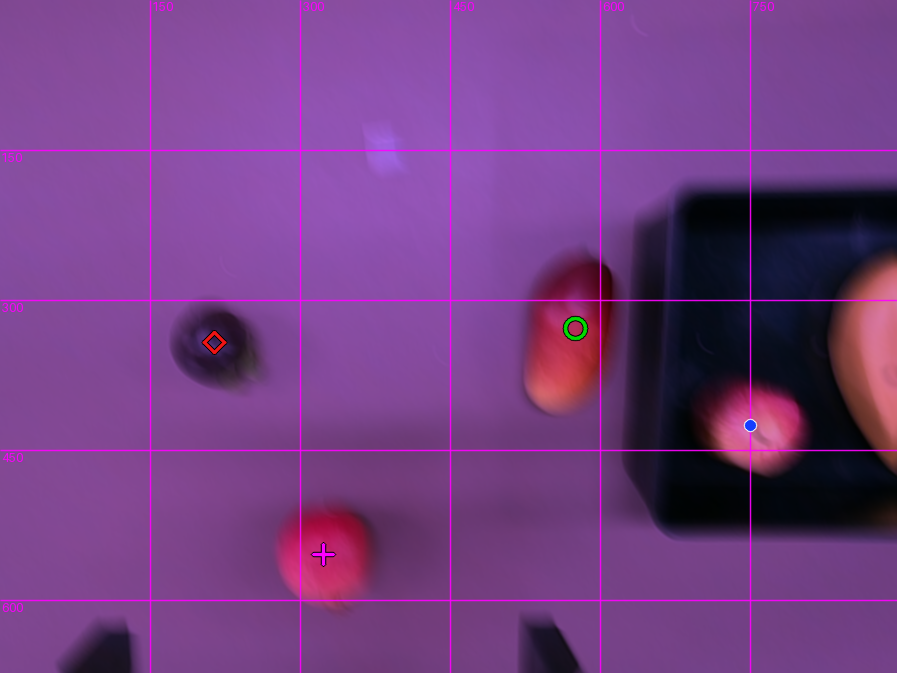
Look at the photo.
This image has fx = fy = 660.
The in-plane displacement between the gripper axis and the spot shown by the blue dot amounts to 0.290 m to the right and 0.007 m up.
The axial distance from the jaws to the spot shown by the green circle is 0.336 m.
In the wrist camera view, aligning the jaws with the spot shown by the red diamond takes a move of 0.114 m to the left and 0.068 m up.
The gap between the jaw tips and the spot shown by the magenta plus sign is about 0.371 m.
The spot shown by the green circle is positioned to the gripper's right.
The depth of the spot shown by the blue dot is 0.487 m.
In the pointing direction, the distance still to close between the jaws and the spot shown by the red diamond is 0.357 m.
